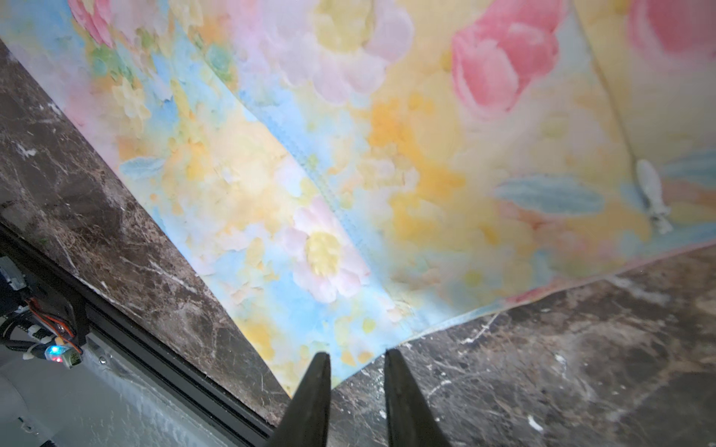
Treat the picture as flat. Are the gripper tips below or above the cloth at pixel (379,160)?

The gripper tips appear below the cloth at pixel (379,160) in the picture.

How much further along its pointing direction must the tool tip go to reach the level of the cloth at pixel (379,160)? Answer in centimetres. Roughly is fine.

5 centimetres more.

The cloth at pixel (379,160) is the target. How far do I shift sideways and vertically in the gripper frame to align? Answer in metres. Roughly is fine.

You'd move 0.01 metres right and 0.06 metres up.

